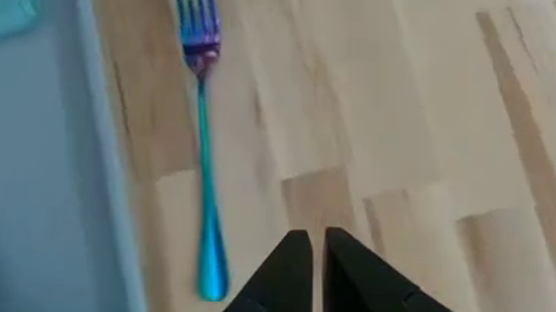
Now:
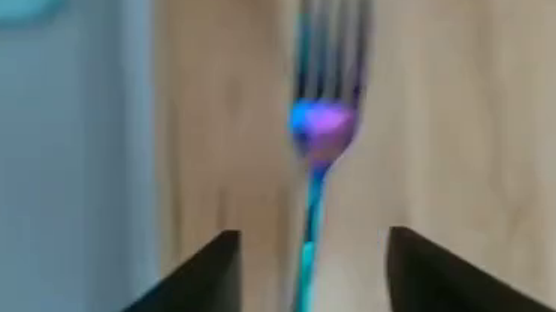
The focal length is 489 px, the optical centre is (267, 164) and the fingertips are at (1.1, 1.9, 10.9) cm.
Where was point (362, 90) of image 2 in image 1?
[218, 31]
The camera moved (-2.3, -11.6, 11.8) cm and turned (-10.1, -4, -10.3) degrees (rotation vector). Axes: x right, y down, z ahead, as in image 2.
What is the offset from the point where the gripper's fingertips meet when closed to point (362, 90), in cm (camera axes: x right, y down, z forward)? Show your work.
Same point in image 1: (218, 31)
Lens distortion: small
Corrected for the turn = (218, 31) rotated by (10.1, 4, 10.3) degrees = (284, -70)
Disparity in y = -70 − 90 = -160 px
Pixels from centre = -70 − 164 = -234 px
Depth = (focal length × move down − pixels from centre × move ahead) / disparity = (489 × (-11.6) − (-234) × 11.8) / (-160) = (-5672.4 − (-2761.2)) / (-160) = -2911.2 / (-160) = 18.2 cm
Right of the camera = (x − centre x) × depth / focal length = (362 − 267) × 18.2 / 489 = 3.5 cm
Down from the camera = (y − centre y) × depth / focal length = (90 − 164) × 18.2 / 489 = -2.8 cm
Offset = (right, down, depth) − fingertips = (3.5, -2.8, 18.2) − (1.1, 1.9, 10.9) = (2.4, -4.7, 7.3) cm
Is that point where the fingertips would close? no
